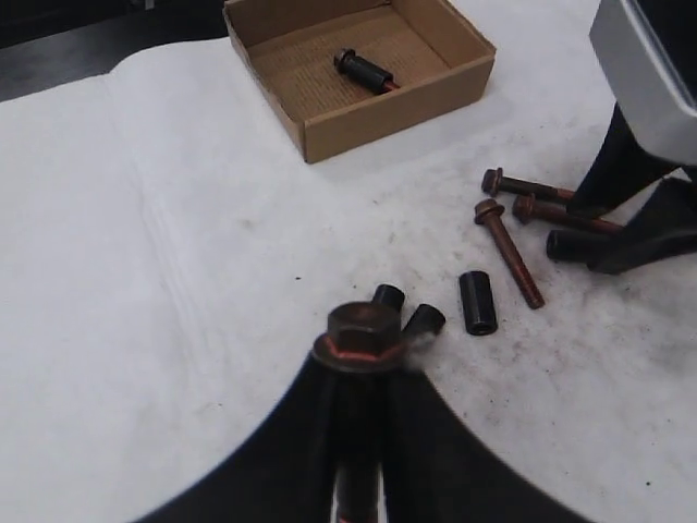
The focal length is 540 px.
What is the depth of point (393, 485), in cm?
9.6
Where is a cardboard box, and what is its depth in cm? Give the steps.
Position in the image: (382, 109)
Edges: (257, 82), (487, 82)
Size in the image = 487 − 257 = 230 px
Actual size ≈ 16.9 cm
Depth = focal length × actual size ÷ size in the image = 540 × 16.9 ÷ 230 = 39.7 cm
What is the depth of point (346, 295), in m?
0.323
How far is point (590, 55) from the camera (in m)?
0.452
